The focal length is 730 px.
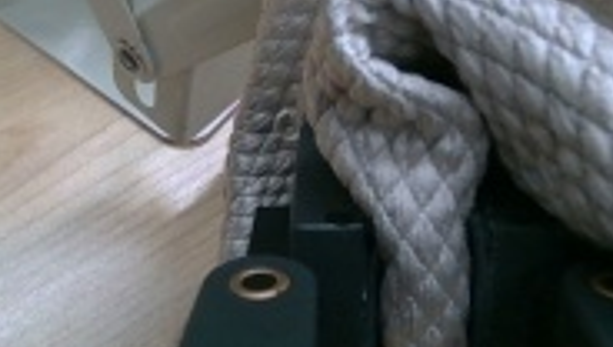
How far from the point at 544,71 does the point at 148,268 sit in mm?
130

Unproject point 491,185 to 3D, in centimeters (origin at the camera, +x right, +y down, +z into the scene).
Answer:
(2.1, 0.1, 8.1)

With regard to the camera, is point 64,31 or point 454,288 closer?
point 454,288

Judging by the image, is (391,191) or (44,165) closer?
(391,191)

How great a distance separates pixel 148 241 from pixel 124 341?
25 millimetres

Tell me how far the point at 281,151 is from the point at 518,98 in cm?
5.0

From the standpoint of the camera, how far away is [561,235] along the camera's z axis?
0.075m

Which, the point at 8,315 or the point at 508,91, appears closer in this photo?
the point at 508,91

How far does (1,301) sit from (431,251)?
0.125m

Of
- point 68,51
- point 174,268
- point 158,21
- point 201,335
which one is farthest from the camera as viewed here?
point 68,51

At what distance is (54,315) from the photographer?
17.0 centimetres

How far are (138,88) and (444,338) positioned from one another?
136 millimetres

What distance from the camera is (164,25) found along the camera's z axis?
0.514 ft

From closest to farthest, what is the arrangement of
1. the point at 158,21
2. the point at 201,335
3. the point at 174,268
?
the point at 201,335, the point at 158,21, the point at 174,268

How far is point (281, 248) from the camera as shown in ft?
0.283

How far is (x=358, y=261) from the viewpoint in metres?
0.078

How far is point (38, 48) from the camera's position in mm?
203

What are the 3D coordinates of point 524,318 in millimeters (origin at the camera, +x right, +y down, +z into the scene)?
(23, 15, 77)

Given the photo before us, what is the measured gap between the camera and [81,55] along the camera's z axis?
204 mm

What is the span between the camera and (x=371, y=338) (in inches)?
3.30

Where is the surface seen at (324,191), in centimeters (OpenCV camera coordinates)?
(0.2, 0.2, 8.4)

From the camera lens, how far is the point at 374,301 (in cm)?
8.3
